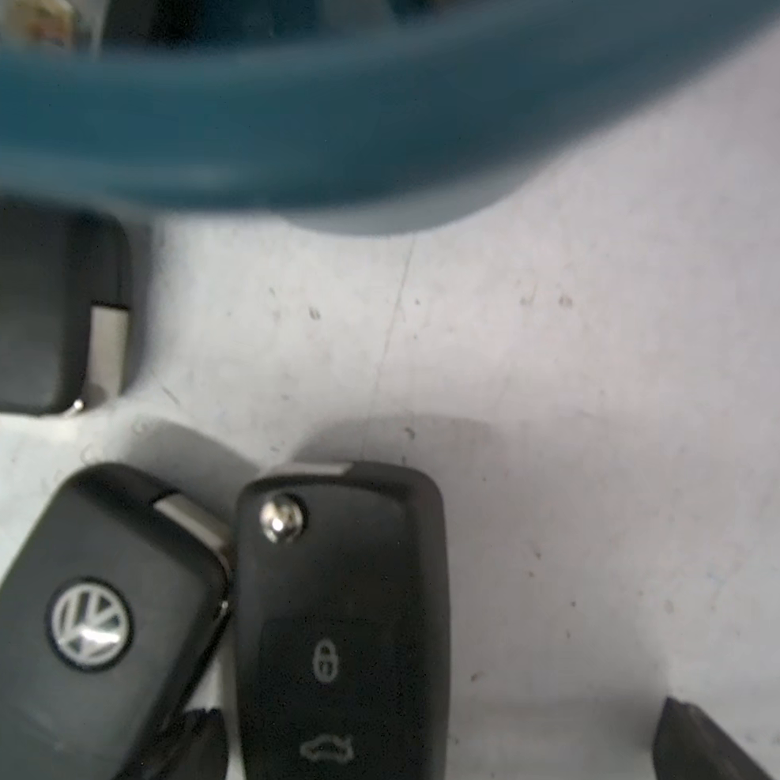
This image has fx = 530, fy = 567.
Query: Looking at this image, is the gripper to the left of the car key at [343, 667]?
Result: No
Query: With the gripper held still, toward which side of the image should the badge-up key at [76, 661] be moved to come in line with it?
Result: Right
